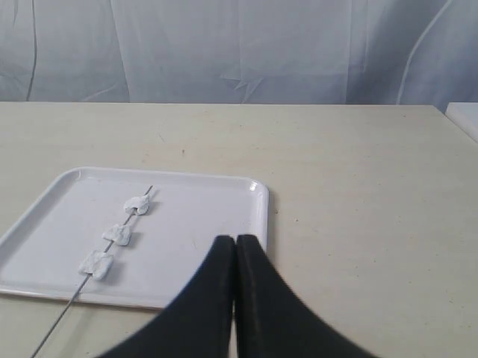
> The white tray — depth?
about 14.2 inches
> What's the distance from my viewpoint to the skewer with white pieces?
about 13.8 inches
